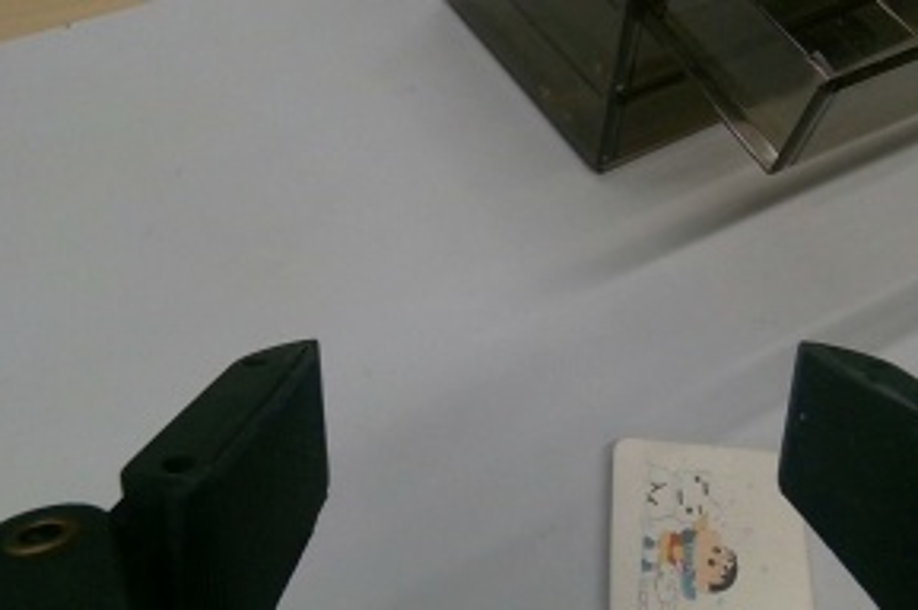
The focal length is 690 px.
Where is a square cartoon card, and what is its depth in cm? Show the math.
Location: (709, 570)
Edges: (610, 532), (806, 549)
Size in pixels = √((806 - 610)² + (549 - 532)²) = 197 px
True size ≈ 5.8 cm
Distance = focal length · true size / size in pixels = 690 · 5.8 / 197 = 20.3 cm
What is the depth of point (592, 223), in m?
0.262
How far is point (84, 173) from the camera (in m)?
0.267
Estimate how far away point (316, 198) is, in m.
0.264
